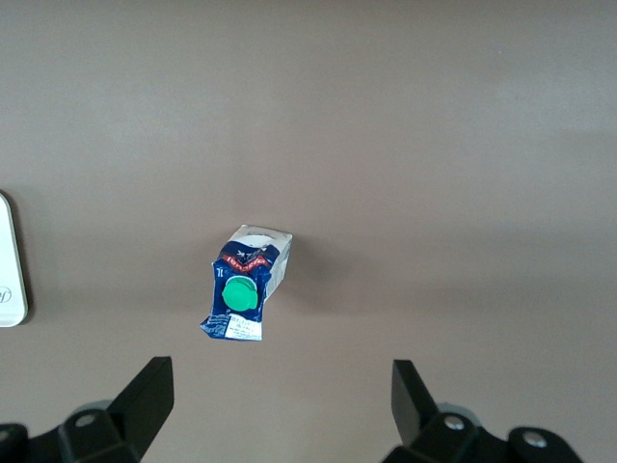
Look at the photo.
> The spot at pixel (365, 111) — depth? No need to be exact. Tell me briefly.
From where the picture was taken, the spot at pixel (365, 111) is about 50 centimeters away.
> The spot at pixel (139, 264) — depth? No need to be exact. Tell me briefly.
From where the picture was taken, the spot at pixel (139, 264) is about 56 centimeters away.
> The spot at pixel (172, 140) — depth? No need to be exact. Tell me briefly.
From where the picture was taken, the spot at pixel (172, 140) is about 52 centimeters away.
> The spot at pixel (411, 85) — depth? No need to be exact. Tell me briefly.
From where the picture was taken, the spot at pixel (411, 85) is about 49 centimeters away.
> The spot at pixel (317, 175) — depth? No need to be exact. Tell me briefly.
From where the picture was taken, the spot at pixel (317, 175) is about 52 centimeters away.
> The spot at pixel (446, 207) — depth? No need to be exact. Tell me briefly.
From where the picture was taken, the spot at pixel (446, 207) is about 52 centimeters away.
